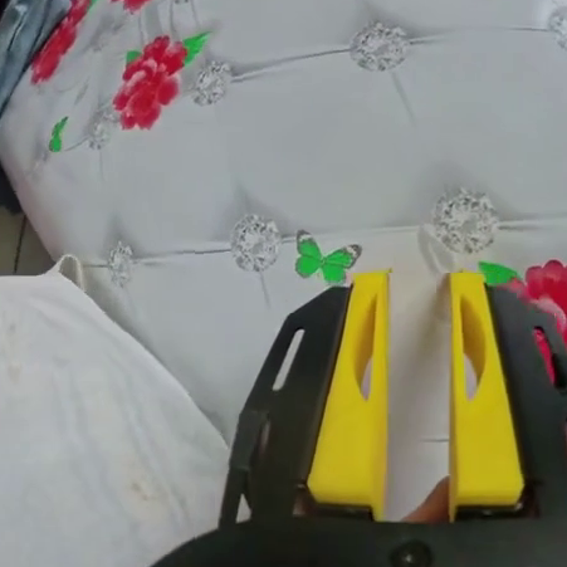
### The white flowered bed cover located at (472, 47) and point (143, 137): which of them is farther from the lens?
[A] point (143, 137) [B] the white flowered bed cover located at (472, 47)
A

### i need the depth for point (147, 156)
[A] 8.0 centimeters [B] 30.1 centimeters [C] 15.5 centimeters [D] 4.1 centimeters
B

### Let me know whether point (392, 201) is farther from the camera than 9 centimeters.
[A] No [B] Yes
B

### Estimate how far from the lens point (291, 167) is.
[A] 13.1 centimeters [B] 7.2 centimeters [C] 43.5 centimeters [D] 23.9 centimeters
D

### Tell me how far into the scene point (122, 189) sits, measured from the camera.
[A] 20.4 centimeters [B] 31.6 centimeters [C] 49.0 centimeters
B

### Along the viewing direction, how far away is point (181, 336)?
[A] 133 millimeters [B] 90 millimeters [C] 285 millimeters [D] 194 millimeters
C

